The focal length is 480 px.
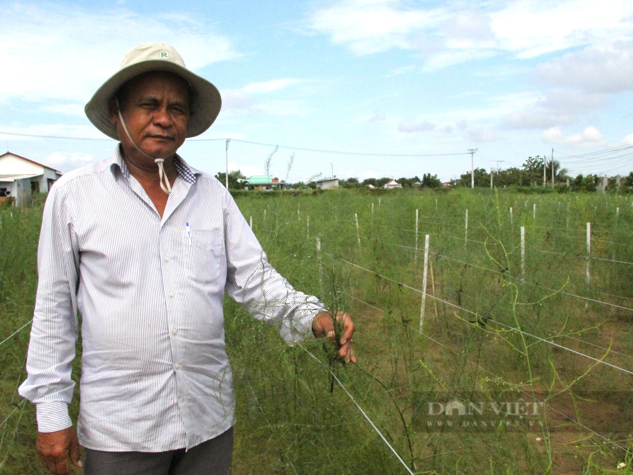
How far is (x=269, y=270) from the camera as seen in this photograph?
1498 mm

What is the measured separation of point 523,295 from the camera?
11.7 feet

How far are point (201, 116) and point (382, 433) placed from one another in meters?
1.25

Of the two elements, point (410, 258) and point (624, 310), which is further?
point (410, 258)

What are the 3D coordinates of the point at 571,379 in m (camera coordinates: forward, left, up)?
(3.32, -1.79, -0.99)

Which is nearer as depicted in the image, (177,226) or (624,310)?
(177,226)

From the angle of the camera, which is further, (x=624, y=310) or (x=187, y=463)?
(x=624, y=310)

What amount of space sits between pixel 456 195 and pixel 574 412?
12151mm

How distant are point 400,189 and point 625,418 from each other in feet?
58.3

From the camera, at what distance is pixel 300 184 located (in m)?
4.10

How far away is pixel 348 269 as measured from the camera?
15.8 feet

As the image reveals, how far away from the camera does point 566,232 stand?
7.65 meters

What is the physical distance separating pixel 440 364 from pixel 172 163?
2728mm

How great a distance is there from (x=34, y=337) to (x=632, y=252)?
6.01 m

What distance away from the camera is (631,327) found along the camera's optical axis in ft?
12.9

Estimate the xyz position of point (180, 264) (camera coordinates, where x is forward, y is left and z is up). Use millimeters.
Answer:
(1270, 358, -72)

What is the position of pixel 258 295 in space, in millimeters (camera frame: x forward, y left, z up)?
(1470, 176, -179)

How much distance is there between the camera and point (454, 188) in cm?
2098

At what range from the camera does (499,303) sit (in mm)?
3584

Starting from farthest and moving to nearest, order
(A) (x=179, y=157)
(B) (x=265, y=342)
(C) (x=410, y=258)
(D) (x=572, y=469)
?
(C) (x=410, y=258), (D) (x=572, y=469), (B) (x=265, y=342), (A) (x=179, y=157)

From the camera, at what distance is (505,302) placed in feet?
12.0

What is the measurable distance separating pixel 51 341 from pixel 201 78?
0.82m

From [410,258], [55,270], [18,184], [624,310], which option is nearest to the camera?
[55,270]
